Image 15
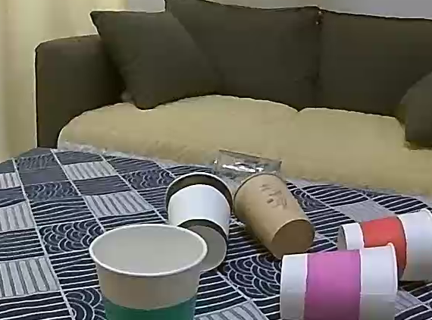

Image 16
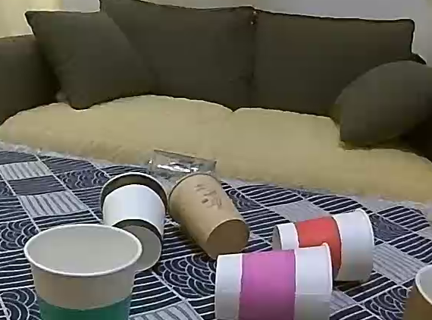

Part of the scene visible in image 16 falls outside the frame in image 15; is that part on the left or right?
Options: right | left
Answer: right
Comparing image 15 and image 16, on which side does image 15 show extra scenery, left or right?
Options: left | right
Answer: left
